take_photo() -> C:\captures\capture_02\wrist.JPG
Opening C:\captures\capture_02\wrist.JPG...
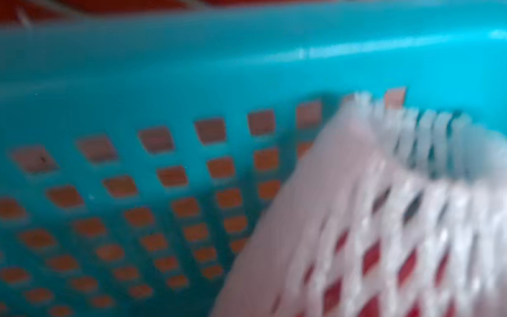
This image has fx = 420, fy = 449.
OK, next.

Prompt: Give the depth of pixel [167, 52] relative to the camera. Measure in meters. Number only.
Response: 0.085

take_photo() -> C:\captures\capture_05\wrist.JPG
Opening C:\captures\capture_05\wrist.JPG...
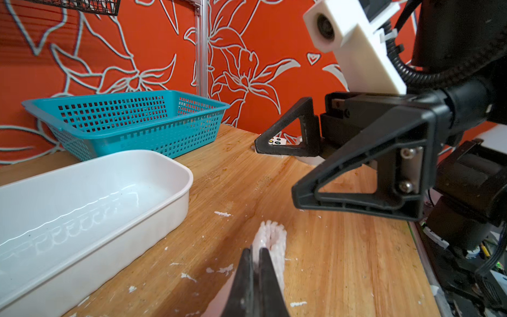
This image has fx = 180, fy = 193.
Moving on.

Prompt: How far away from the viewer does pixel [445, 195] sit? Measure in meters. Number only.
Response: 0.275

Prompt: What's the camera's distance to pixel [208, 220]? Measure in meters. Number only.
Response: 0.289

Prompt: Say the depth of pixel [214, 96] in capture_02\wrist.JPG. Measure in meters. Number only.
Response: 0.090

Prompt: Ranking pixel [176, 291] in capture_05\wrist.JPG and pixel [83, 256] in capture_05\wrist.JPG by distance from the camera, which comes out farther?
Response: pixel [176, 291] in capture_05\wrist.JPG

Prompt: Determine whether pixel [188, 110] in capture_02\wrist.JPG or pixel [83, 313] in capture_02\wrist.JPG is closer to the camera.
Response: pixel [188, 110] in capture_02\wrist.JPG

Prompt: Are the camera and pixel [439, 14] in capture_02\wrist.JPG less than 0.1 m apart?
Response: Yes.

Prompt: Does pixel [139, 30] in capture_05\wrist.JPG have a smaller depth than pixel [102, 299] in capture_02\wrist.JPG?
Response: No.

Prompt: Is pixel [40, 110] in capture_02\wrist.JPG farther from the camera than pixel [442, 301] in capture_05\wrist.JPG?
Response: No.

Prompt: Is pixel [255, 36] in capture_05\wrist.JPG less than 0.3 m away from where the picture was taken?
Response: No.

